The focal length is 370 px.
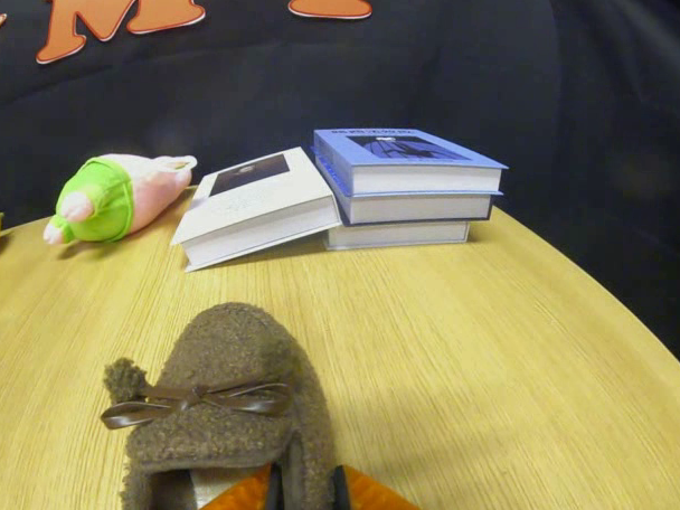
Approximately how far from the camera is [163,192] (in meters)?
0.424

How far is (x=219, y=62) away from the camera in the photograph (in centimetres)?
56.9

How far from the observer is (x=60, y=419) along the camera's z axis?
0.559ft

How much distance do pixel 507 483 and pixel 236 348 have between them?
0.527ft

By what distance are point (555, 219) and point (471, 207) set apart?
0.572 meters

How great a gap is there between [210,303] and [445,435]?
217 millimetres

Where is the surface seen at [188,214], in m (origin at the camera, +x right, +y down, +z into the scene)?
(-0.172, -0.060, 0.397)

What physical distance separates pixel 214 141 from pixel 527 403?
0.682 metres

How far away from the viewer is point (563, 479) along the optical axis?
0.134m

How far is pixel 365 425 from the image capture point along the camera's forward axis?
18.0 cm

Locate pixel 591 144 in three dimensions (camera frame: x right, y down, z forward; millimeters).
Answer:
(551, -312, 637)

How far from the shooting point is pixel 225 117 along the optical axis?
632 mm

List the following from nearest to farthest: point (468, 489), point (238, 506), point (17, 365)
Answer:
point (238, 506), point (468, 489), point (17, 365)

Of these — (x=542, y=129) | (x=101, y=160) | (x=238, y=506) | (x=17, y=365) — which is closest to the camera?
(x=238, y=506)

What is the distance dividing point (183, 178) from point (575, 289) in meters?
0.457

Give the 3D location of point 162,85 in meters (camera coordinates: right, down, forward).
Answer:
(-0.314, -0.386, 0.564)

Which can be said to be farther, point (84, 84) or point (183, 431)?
point (84, 84)

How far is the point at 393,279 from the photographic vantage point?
32.1 cm

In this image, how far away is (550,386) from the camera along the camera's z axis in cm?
19.9

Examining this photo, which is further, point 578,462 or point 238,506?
point 578,462

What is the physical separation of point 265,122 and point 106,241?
0.398m

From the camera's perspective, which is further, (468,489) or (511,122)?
(511,122)

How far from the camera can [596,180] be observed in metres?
0.656
